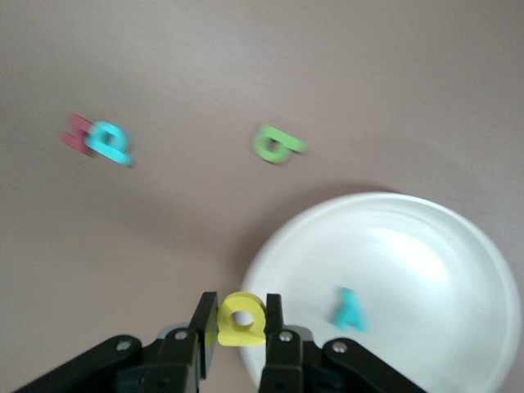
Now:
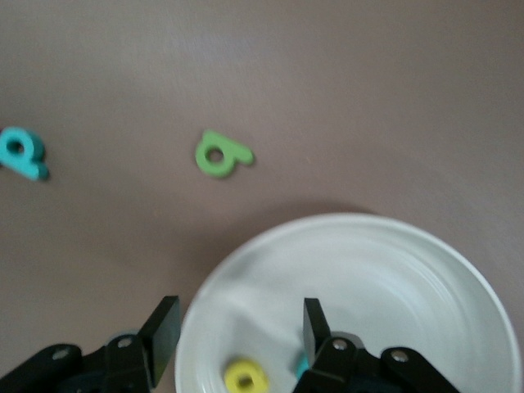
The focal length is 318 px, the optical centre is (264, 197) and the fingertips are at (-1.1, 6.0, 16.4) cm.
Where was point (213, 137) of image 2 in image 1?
[270, 131]
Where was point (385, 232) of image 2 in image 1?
[407, 207]
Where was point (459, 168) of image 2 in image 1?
[471, 155]
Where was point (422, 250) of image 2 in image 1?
[434, 220]
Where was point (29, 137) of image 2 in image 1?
[119, 132]
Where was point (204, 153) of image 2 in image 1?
[262, 144]
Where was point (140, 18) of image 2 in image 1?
[208, 31]
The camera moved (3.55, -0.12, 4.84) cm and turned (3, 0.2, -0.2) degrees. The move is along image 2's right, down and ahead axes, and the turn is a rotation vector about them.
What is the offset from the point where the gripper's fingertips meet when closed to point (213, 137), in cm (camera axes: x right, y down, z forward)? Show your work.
Match in image 1: (270, 131)
Lens distortion: small
Corrected for the turn = (270, 131) rotated by (-3, -0.2, 0.2) degrees = (269, 148)
Shift in x = 269 - 213 = 56 px
Pixels from centre = 269 - 264 = 5 px
Depth = (focal length * move right - pixels from centre * move ahead) / shift = (318 * 3.55 - 5 * 4.84) / 56 = (1128.9 - 24.2) / 56 = 1104.7 / 56 = 19.7 cm
Right of the camera = (x - centre x) * depth / focal length = (213 - 264) * 19.7 / 318 = -3.2 cm
Down from the camera = (y - centre y) * depth / focal length = (137 - 197) * 19.7 / 318 = -3.7 cm
Offset = (right, down, depth) - fingertips = (-3.2, -3.7, 19.7) - (-1.1, 6.0, 16.4) = (-2.1, -9.7, 3.3) cm
Would the fingertips close on that exact spot? no
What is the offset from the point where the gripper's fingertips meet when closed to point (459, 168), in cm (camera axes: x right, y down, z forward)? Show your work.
Match in image 1: (471, 155)
Lens distortion: small
Corrected for the turn = (471, 155) rotated by (-3, -0.2, 0.2) degrees = (468, 173)
Shift in x = 468 - 459 = 9 px, too small to triangulate
Depth by eye: about 19.4 cm
Right of the camera: about 12.1 cm
Down from the camera: about -1.8 cm
Offset = (right, down, depth) - fingertips = (12.1, -1.8, 19.4) - (-1.1, 6.0, 16.4) = (13.2, -7.8, 3.0) cm
Would the fingertips close on that exact spot? no
